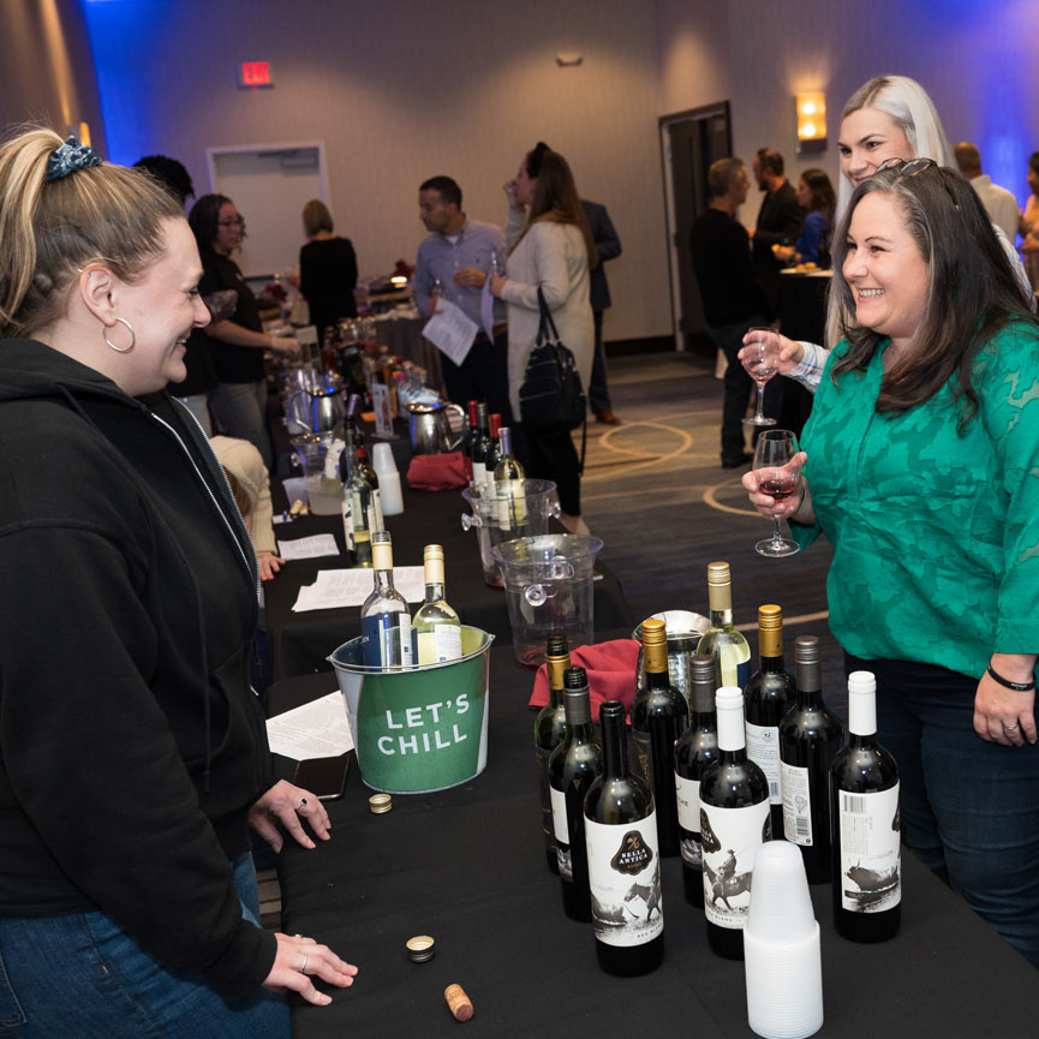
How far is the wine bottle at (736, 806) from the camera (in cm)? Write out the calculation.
Endpoints: (727, 687), (741, 959)
True span ≈ 25.7 cm
Apparent span = √((741 − 727)² + (959 − 687)²) = 272 px
Focal length ≈ 1230 px
Depth = focal length × true span / apparent span = 1230 × 25.7 / 272 = 116.2 cm
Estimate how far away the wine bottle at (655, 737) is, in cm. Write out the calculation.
Endpoints: (663, 621), (661, 857)
True span ≈ 26.4 cm
Apparent span = √((663 − 661)² + (857 − 621)²) = 236 px
Depth = focal length × true span / apparent span = 1230 × 26.4 / 236 = 137.6 cm
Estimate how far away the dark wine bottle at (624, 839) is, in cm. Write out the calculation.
Endpoints: (612, 701), (631, 977)
True span ≈ 26.0 cm
Apparent span = √((631 − 612)² + (977 − 701)²) = 277 px
Depth = focal length × true span / apparent span = 1230 × 26.0 / 277 = 115.5 cm
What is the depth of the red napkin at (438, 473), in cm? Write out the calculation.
Endpoints: (406, 476), (469, 470)
True span ≈ 18.4 cm
Apparent span = √((469 − 406)² + (476 − 470)²) = 63 px
Depth = focal length × true span / apparent span = 1230 × 18.4 / 63 = 359.2 cm
